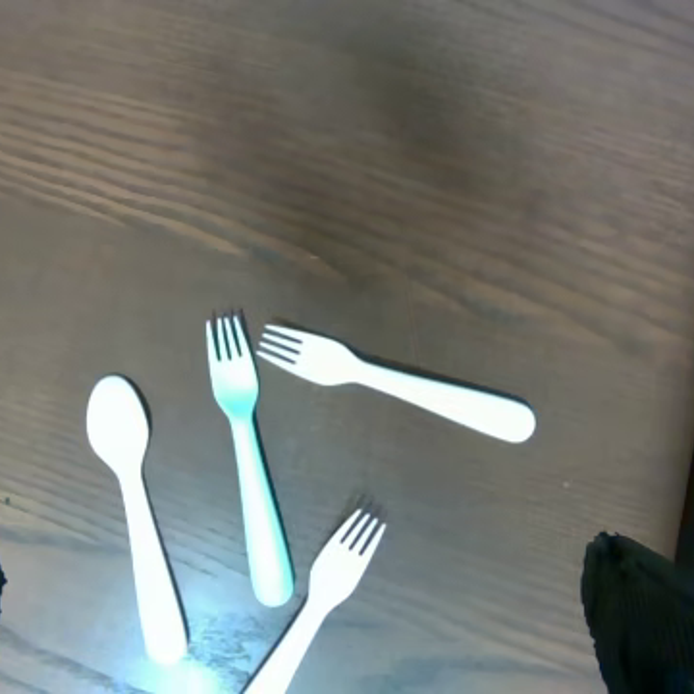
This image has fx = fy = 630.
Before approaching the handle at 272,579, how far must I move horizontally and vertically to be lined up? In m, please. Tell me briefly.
I'd say 0.006 m to the left and 0.192 m down.
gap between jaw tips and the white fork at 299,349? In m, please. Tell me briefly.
The fingertips are 0.267 m from the white fork at 299,349.
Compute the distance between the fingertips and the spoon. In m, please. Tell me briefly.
0.276 m, roughly.
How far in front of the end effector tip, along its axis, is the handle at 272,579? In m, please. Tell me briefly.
About 0.180 m along the axis.
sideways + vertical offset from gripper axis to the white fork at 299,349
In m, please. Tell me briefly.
Go 0.009 m to the right and 0.088 m down.
